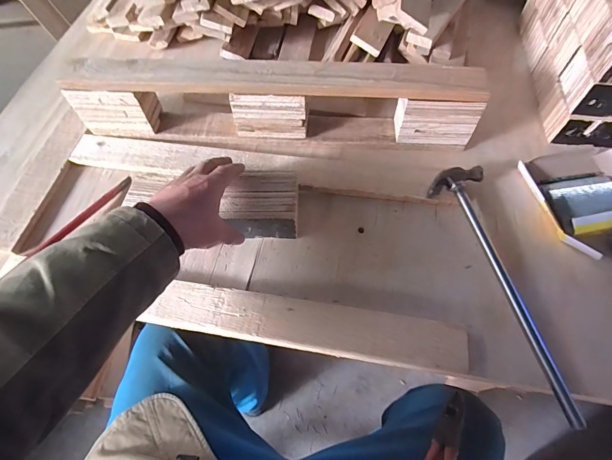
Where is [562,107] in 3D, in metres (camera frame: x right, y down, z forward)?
(0.432, -0.207, 0.599)

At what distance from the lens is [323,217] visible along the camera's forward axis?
0.568m

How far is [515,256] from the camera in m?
0.532

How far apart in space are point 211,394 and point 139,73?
1.691 feet

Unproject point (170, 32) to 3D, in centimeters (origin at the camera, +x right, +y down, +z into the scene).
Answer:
(-30.6, -44.3, 80.0)

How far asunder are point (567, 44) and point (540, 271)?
0.402m

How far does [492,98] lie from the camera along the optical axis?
0.693m

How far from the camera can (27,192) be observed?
0.600 m

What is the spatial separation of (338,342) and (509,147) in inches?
17.87

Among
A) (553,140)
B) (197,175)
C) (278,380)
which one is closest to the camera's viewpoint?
(197,175)

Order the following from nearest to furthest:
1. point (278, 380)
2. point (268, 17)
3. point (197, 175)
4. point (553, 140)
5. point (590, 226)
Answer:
point (197, 175), point (590, 226), point (553, 140), point (268, 17), point (278, 380)

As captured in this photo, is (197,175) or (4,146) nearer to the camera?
(197,175)

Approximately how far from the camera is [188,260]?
1.759 ft

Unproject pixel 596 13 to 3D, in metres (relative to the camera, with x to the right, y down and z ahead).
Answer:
(0.443, -0.330, 0.542)

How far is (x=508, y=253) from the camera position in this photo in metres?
0.536

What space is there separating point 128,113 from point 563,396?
0.753m

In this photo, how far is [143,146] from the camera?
62.9cm

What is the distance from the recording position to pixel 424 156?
617 millimetres

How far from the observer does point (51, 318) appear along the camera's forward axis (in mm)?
293

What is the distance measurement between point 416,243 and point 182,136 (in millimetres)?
449

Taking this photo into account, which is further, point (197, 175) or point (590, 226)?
point (590, 226)

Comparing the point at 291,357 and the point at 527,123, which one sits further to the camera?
the point at 291,357

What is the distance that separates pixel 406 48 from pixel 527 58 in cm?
28.0
